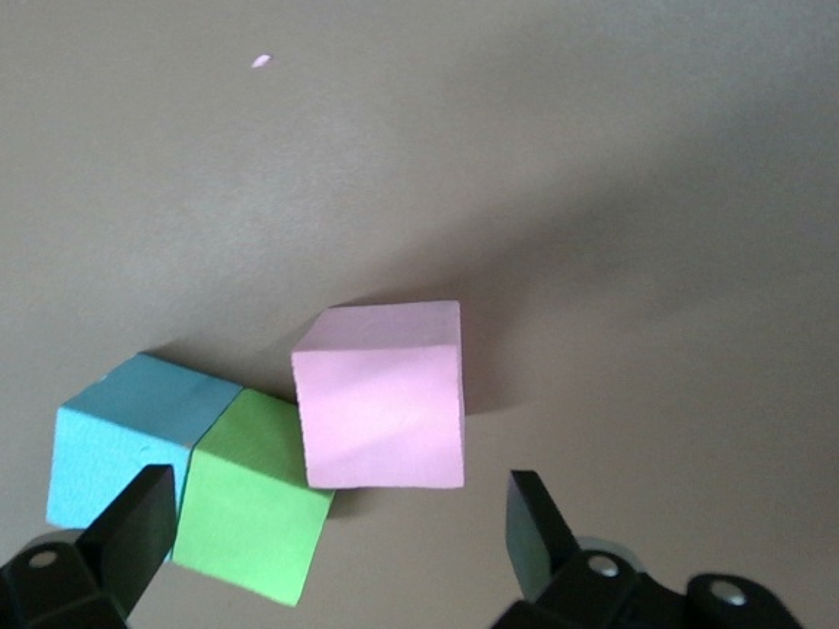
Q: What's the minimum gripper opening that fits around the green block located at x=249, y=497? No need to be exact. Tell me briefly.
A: About 6 cm.
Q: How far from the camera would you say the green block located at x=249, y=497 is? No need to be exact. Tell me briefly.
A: About 23 cm.
